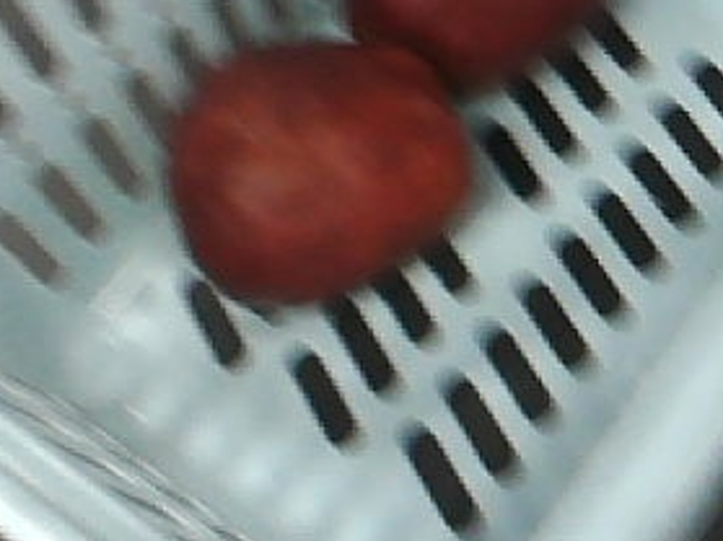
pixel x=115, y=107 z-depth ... 32.3 cm
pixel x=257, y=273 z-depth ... 32.5 cm
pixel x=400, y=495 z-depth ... 34.5 cm
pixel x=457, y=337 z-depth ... 35.5 cm
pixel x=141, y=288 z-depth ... 36.4 cm
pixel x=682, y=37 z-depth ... 38.1 cm
